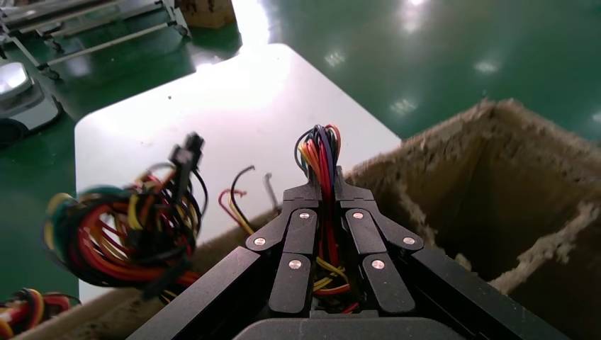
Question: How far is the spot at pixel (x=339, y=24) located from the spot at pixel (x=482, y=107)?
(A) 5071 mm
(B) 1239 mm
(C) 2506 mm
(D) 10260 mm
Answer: C

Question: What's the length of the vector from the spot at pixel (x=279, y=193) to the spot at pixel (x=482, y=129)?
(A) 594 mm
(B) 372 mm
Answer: B

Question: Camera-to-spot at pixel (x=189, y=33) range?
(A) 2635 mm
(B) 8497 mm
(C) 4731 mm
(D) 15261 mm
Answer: A

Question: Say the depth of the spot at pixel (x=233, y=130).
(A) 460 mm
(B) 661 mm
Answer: B

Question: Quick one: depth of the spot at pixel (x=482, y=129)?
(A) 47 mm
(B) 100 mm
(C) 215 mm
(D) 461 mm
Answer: C

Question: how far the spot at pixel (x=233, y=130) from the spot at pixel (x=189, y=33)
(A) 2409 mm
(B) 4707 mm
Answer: A

